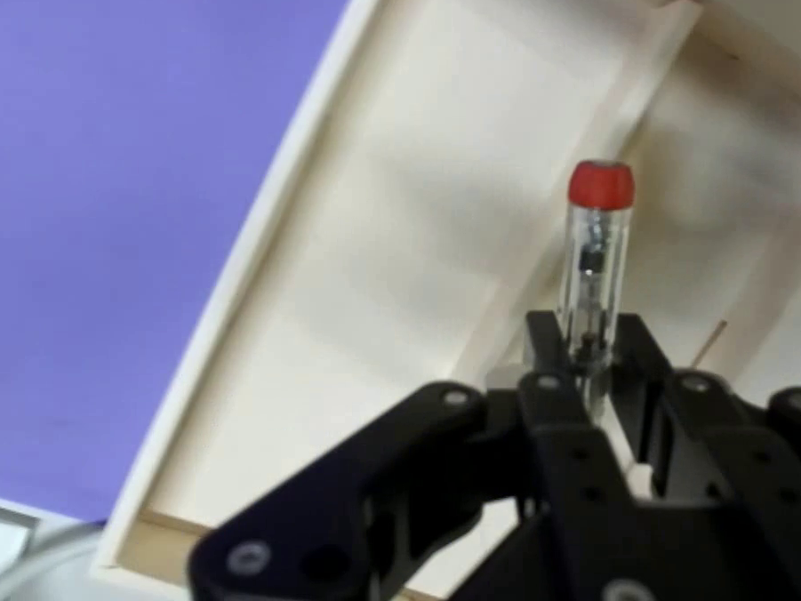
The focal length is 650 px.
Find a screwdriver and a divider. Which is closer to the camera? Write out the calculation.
Screwdriver: pixel (595, 255), depth ≈ 15.1 cm
Divider: pixel (652, 73), depth ≈ 22.2 cm
Comparison: 15.1 < 22.2
Closer: screwdriver
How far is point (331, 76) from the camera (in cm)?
19.1
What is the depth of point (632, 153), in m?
0.232
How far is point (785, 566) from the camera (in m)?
0.075
